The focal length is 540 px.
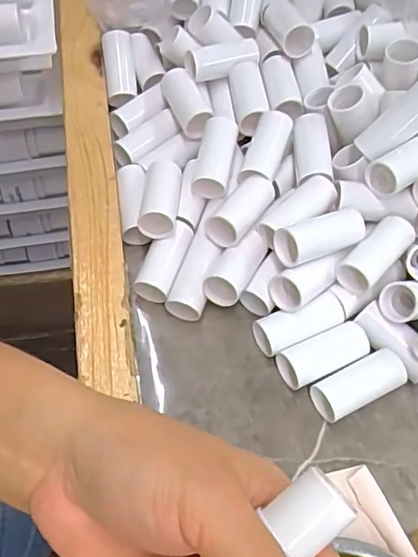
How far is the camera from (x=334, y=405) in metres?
0.279

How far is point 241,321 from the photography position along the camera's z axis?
31.5 centimetres

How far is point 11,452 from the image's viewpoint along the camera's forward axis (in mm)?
192

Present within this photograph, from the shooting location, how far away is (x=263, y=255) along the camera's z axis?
0.318 metres

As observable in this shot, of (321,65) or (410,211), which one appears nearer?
(410,211)

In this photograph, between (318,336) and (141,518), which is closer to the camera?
(141,518)

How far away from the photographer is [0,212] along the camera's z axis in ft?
1.440

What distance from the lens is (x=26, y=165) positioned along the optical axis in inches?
15.87

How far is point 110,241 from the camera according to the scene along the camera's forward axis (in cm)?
30.2

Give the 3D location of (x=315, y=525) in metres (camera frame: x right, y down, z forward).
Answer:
(0.033, 0.078, 0.173)

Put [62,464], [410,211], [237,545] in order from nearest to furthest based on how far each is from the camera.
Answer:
[237,545]
[62,464]
[410,211]

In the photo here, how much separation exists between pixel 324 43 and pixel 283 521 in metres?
0.324

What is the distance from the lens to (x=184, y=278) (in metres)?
0.303

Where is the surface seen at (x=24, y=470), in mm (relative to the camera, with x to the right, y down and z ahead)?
(-67, 70, 190)

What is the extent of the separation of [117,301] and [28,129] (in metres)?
0.173

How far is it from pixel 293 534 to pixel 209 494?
3.2 centimetres

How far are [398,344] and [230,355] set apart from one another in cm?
8.8

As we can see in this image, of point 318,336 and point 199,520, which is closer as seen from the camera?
point 199,520

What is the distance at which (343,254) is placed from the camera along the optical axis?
30.4 cm

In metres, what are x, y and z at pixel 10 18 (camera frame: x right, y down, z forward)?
(-0.116, -0.151, 0.312)

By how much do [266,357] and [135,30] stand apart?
251 mm

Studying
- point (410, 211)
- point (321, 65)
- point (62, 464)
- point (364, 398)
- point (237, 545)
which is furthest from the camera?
point (321, 65)

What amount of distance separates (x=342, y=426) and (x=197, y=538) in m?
0.148
